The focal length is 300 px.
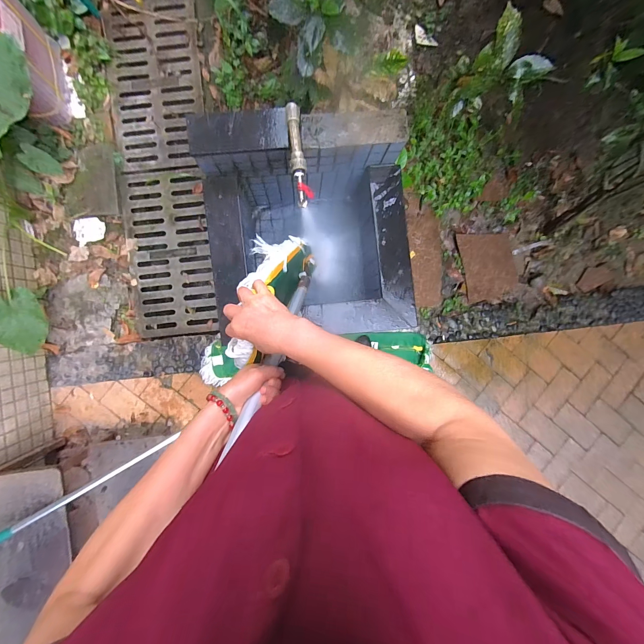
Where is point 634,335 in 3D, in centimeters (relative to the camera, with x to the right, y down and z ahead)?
(143.0, 6.3, 139.1)

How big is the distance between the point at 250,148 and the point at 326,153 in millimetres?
214

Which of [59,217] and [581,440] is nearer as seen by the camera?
[59,217]

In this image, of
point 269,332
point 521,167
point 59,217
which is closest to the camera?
point 269,332

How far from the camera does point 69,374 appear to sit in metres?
1.215

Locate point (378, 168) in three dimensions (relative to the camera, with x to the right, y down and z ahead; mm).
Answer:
(185, -500, 994)

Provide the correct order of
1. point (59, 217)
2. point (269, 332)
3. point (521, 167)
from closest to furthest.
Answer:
point (269, 332) → point (59, 217) → point (521, 167)

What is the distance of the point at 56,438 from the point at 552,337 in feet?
7.008

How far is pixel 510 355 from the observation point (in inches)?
53.33

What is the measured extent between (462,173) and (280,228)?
0.820 meters

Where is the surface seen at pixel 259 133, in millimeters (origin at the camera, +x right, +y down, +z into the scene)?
(-163, -490, 790)

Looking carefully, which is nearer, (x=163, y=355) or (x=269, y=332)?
(x=269, y=332)

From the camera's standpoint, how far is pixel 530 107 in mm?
1347

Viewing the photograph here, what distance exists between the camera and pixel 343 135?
0.847m

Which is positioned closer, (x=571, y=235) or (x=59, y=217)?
(x=59, y=217)

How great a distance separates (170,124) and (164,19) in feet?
1.382

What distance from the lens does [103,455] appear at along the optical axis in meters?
1.069

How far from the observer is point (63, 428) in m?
1.217

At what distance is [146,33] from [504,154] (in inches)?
61.46

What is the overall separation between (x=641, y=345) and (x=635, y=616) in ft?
5.949

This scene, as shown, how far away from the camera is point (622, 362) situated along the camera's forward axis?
1395mm

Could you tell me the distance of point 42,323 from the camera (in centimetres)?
107.9

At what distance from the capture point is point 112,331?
1221mm
